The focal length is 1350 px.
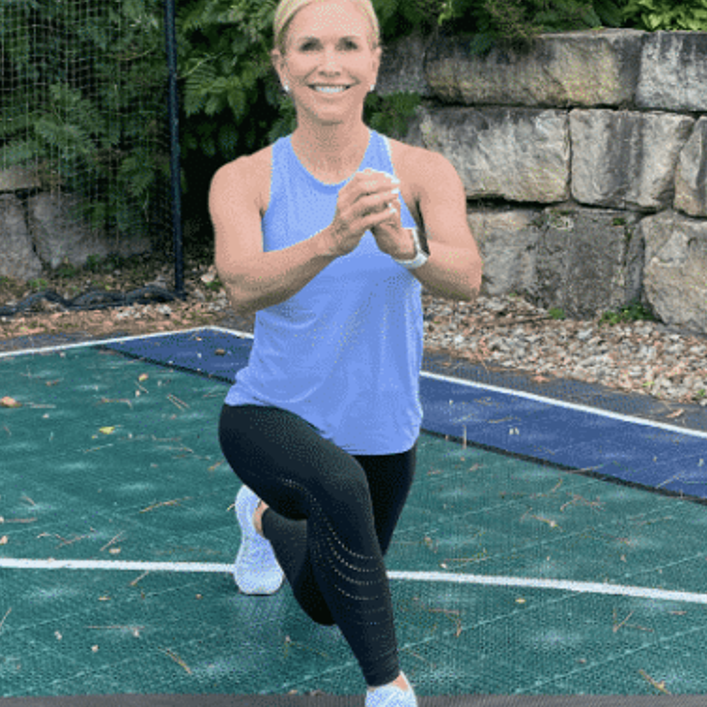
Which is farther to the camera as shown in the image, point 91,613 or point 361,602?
point 91,613

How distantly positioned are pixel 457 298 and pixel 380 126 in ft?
19.9

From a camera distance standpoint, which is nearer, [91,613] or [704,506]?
[91,613]

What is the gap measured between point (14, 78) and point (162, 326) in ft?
7.04

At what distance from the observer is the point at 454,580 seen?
4.26 meters

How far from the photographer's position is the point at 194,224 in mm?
10471

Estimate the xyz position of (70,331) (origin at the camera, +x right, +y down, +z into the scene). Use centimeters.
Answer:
(-179, -14, 850)

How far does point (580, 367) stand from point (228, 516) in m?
3.08

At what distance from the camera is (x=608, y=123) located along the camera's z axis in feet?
26.5

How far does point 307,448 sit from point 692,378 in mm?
4438

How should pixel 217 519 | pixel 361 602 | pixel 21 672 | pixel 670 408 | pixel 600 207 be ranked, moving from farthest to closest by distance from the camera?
1. pixel 600 207
2. pixel 670 408
3. pixel 217 519
4. pixel 21 672
5. pixel 361 602

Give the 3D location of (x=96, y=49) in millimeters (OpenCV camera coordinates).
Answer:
(-1809, -2138, 9548)

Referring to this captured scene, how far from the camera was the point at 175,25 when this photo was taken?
945 cm

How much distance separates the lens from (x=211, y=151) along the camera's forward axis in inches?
382

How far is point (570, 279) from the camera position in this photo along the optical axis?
8.36 m

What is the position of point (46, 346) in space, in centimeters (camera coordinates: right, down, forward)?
(-183, -4, 801)

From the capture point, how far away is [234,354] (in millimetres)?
7787

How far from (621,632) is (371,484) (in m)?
1.06

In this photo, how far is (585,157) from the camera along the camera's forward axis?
324 inches

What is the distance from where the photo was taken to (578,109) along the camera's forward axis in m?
8.23

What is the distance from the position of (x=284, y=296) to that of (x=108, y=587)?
1638 millimetres

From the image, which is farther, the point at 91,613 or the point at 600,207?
the point at 600,207

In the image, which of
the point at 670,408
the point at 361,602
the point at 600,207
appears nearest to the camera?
the point at 361,602
